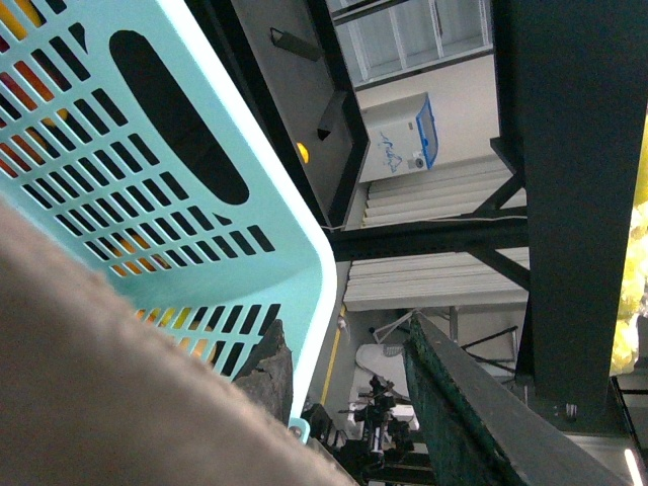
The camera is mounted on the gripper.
The surface at (44,331) and the surface at (110,211): which of them is farther from the lens?
The surface at (110,211).

I'm wondering how far the surface at (84,390) is from the surface at (74,233). [cm]
28.5cm.

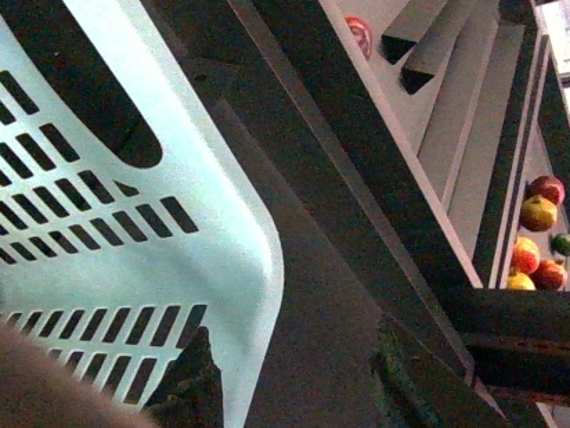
The surface at (429,49) and the surface at (309,129): which of them is farther from the lens?
The surface at (429,49).

I'm wondering how far the surface at (260,251) is from the surface at (429,49). [cm]
79.4cm.

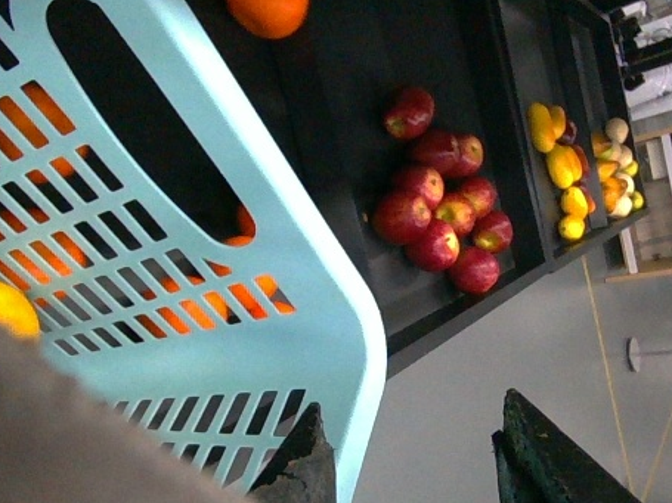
The surface at (210,340) and the surface at (68,73): which of them is farther from the lens?
The surface at (210,340).

I'm wondering how far the surface at (319,396) is from the surface at (68,73). [cm]
15.0cm.

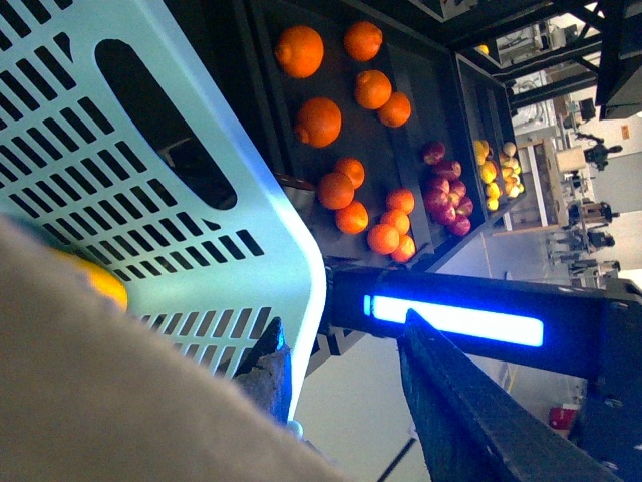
The surface at (140,231) and the surface at (593,321): which of them is farther from the lens?
The surface at (140,231).

I'm wondering how far the surface at (593,321) is from the surface at (221,247). [cm]
23.0cm.

